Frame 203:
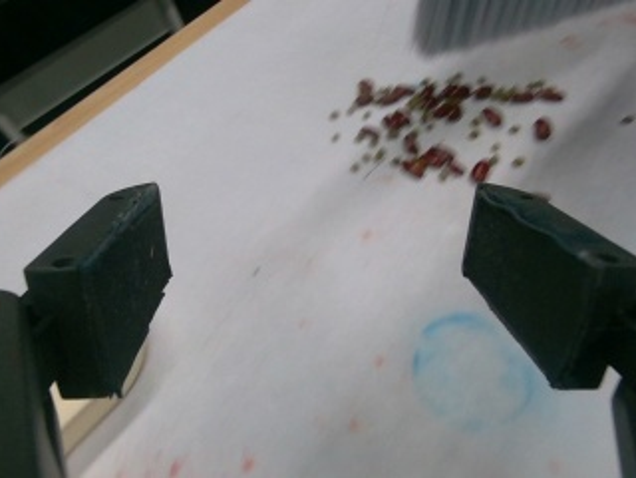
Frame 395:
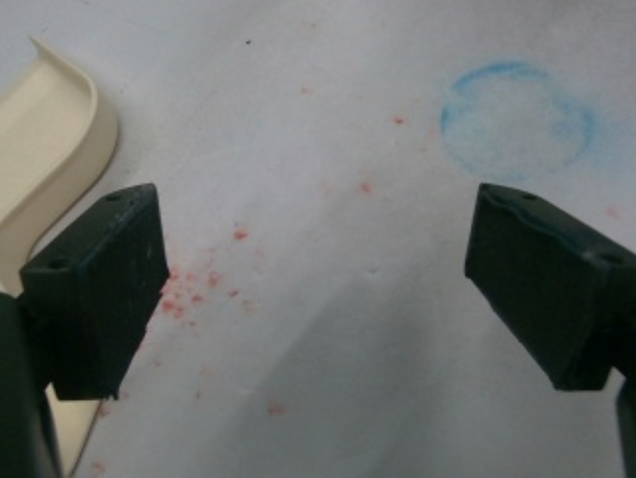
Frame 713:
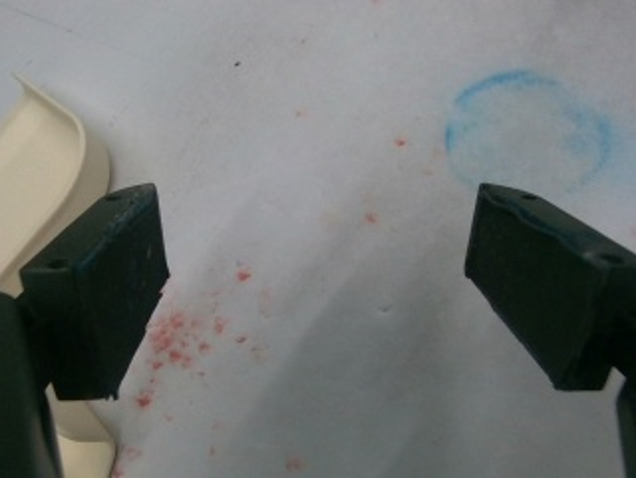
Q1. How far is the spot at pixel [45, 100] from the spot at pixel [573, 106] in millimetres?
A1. 209 mm

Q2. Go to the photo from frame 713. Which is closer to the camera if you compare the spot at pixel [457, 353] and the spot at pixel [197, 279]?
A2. the spot at pixel [457, 353]

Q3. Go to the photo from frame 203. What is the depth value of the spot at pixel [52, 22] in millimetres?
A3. 1421 mm

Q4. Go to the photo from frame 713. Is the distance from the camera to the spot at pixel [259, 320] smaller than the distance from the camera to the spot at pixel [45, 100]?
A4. yes

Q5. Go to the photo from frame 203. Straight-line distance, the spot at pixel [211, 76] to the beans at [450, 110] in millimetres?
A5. 227 mm

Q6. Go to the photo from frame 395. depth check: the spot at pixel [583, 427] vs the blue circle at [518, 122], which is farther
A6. the blue circle at [518, 122]

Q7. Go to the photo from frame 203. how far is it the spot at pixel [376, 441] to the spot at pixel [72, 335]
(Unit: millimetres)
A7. 132 mm

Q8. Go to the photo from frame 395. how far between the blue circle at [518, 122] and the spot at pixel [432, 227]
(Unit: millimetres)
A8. 47 mm

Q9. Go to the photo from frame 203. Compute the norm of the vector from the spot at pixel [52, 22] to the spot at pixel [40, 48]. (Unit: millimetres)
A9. 98 mm

